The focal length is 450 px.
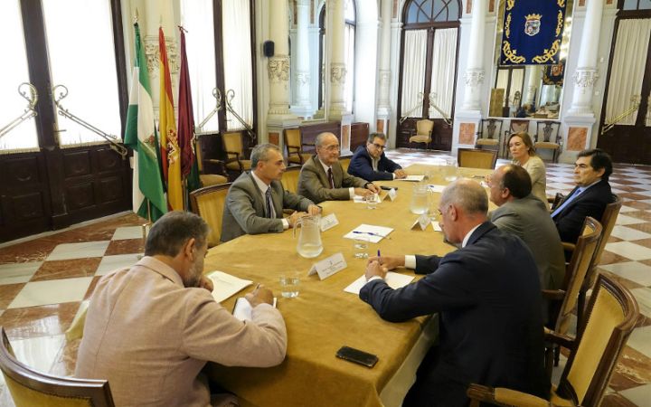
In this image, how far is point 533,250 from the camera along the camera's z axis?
2.20 meters

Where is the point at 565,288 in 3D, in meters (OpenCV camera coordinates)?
(1.12, 0.40, 2.09)

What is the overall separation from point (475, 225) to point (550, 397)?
2.11 feet

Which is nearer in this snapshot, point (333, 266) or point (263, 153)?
point (333, 266)

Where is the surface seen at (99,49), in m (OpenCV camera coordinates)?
(-2.53, -1.72, 4.97)

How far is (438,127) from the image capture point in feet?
37.3

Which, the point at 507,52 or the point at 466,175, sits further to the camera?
the point at 507,52

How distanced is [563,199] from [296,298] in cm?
284

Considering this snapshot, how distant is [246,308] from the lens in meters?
1.52

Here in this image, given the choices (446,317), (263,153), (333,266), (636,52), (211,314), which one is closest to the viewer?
(211,314)

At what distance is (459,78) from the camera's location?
35.5 ft

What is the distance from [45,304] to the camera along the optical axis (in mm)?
3119

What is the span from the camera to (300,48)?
947cm

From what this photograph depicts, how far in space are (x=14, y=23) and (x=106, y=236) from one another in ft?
7.25

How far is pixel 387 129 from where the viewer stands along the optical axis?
1163 centimetres

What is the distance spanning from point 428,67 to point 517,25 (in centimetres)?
217

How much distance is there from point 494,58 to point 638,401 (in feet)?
32.0

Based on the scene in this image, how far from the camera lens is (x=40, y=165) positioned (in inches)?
181

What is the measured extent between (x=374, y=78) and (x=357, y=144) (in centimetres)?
176

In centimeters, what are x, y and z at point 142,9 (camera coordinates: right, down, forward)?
(-209, -221, 509)

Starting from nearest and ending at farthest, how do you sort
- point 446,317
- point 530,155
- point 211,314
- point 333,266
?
point 211,314 < point 446,317 < point 333,266 < point 530,155

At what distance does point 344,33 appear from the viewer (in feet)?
29.9

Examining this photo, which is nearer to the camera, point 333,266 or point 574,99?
point 333,266
